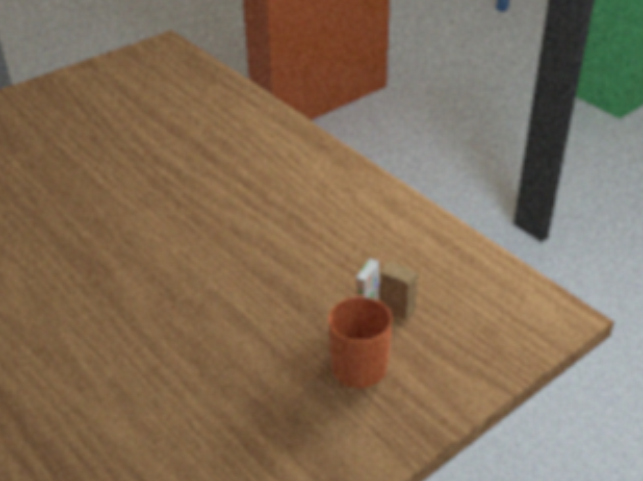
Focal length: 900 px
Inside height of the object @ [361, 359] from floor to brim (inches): 2.9
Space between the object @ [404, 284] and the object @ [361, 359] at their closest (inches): 2.3
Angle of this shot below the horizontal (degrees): 40
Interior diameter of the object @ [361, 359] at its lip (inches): 2.7
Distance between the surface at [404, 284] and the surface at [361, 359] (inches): 4.9
